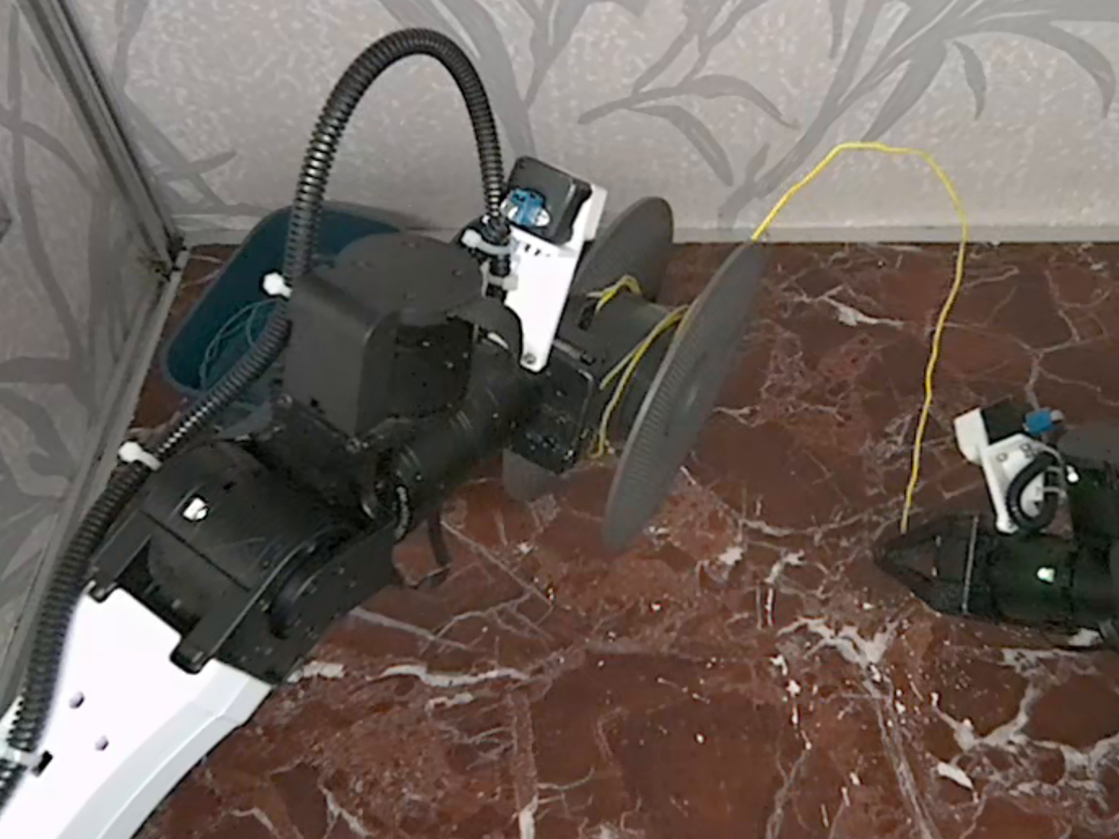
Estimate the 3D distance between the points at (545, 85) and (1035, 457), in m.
0.60
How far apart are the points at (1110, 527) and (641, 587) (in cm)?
42.1
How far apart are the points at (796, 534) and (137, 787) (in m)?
0.66
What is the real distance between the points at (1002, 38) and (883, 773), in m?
0.66
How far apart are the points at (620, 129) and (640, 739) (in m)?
0.58
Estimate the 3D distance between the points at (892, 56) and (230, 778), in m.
0.83
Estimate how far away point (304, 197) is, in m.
0.44
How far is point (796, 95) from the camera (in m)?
1.15
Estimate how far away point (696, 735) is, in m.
0.91
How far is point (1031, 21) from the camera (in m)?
1.09
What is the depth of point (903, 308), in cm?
118.2
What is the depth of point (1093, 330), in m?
1.17
